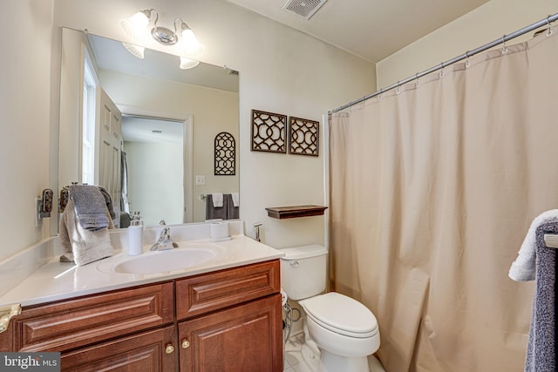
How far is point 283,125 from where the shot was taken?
5.77 ft

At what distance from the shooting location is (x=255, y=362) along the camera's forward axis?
105 cm

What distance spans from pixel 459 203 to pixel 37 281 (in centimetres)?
190

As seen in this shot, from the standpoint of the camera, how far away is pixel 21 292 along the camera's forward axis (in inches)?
28.6

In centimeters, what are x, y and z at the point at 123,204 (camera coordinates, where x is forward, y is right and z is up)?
(129, -88, -10)

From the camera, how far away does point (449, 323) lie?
1230 mm

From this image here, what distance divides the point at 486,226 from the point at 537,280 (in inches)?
35.0

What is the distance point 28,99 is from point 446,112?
6.42 feet

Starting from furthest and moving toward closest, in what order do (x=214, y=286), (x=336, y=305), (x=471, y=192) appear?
1. (x=336, y=305)
2. (x=471, y=192)
3. (x=214, y=286)

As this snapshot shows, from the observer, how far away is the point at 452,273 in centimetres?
122

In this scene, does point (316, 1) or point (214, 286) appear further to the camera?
point (316, 1)

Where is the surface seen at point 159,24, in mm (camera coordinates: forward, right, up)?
(1338, -707, 951)

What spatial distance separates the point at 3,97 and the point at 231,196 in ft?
3.47

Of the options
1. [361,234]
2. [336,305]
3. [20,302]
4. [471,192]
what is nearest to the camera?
[20,302]

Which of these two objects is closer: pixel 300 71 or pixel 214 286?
pixel 214 286

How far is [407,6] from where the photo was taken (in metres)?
1.60

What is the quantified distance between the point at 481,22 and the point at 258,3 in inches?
61.4

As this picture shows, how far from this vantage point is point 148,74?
4.36 feet

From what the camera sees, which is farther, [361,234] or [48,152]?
[361,234]

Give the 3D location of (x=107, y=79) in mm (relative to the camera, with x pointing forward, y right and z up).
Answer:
(1238, -935, 580)

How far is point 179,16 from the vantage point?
1387 millimetres

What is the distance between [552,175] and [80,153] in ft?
7.17

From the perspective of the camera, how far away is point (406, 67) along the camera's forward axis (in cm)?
207
